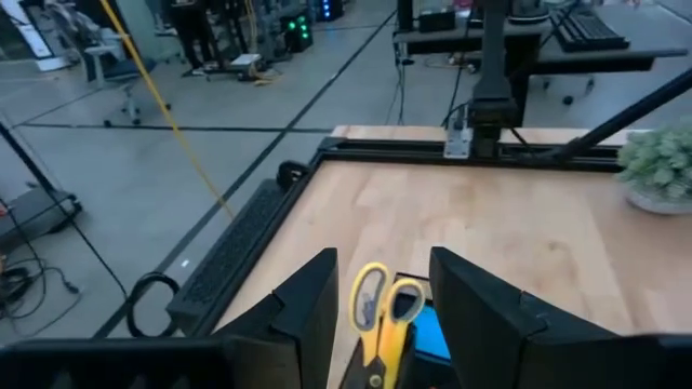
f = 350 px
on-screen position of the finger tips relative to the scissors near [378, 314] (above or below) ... above
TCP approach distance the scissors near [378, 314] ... 188 millimeters
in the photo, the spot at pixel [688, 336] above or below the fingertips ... below
